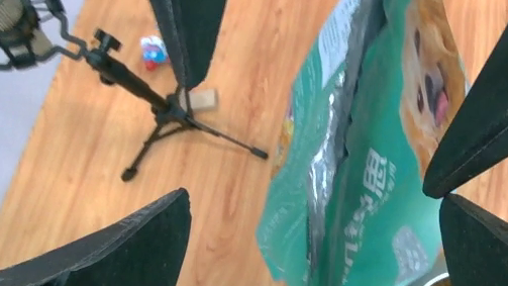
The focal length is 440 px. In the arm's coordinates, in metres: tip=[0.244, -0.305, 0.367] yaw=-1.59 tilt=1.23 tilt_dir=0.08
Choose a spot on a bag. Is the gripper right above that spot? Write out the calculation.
Bag: at (378, 223)
Spot straight below the gripper: (314, 198)
Offset right in the image ≈ 0.012 m
Offset up in the image ≈ 0.002 m
Image right, in the arm's axes = (cos(yaw), sin(yaw)) = (cos(-1.59), sin(-1.59)) = (-0.019, -1.000)
Image up, in the arm's axes = (-sin(yaw), cos(yaw)) = (1.000, -0.019)
Move = offset right × image right + offset up × image up = 0.012 × (-0.019, -1.000) + 0.002 × (1.000, -0.019) = (0.002, -0.012) m
New position = tip + move = (0.244, -0.305) + (0.002, -0.012) = (0.246, -0.317) m
Length of the move = √(0.002² + (-0.012)²) = 0.012 m
Lined up (within 0.02 m)? 0.012 < 0.02, so yes
